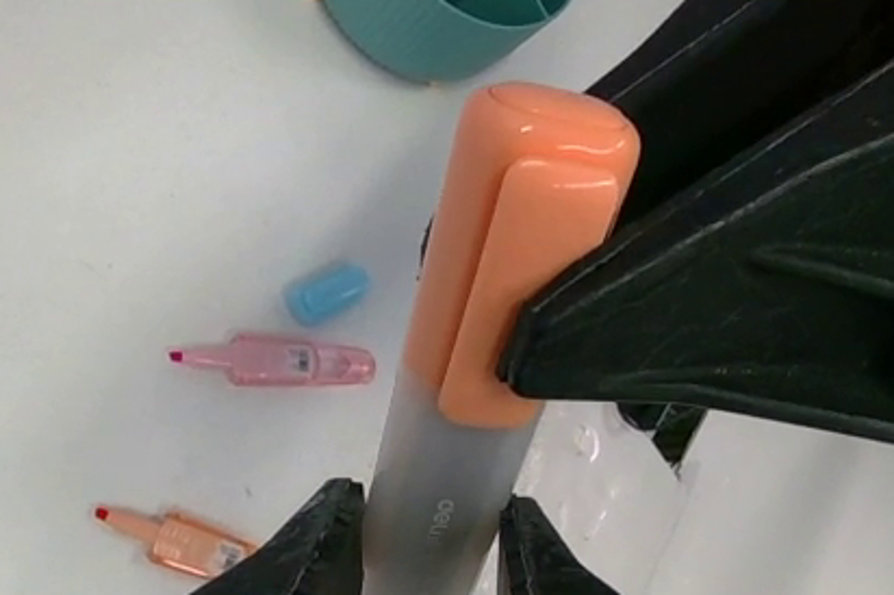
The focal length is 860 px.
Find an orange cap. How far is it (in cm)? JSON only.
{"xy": [543, 161], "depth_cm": 10.3}
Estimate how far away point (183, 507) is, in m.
0.44
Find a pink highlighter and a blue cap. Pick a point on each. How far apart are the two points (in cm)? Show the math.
Pink highlighter: at (254, 359), depth ~ 45.5 cm
Blue cap: at (337, 287), depth ~ 48.2 cm
Offset across the image ~ 5.8 cm
Depth offset = 48.2 - 45.5 = 2.7 cm
Distance = sqrt(offset across the image**2 + depth offset**2) = sqrt(5.8**2 + 2.7**2) = 6.4 cm
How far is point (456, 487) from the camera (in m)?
0.13
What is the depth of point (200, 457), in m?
0.45
